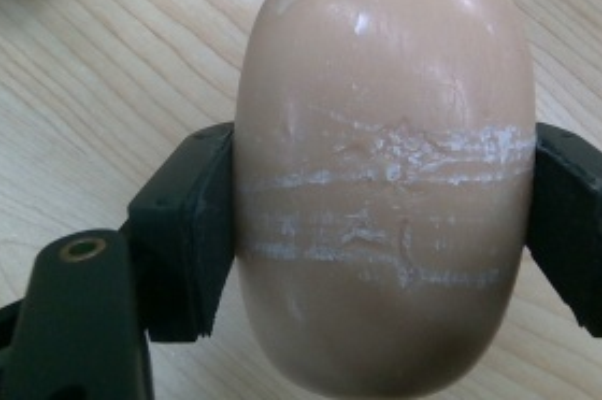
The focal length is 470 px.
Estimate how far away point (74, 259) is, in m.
0.06
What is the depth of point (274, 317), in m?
0.09
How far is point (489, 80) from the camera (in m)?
0.08
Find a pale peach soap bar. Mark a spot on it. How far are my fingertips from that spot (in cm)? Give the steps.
Where the fingertips would meet: pixel (388, 168), depth ≈ 11.2 cm
Pale peach soap bar: pixel (385, 170), depth ≈ 7.8 cm
Forward = object depth - fingertip depth = 7.8 - 11.2 = -3.4 cm
Right of the fingertips ≈ -0.3 cm
Down from the fingertips ≈ -0.2 cm
Distance = sqrt(forward^2 + right^2 + down^2) = sqrt((-3.4)^2 + (-0.3)^2 + (-0.2)^2) = 3.4 cm
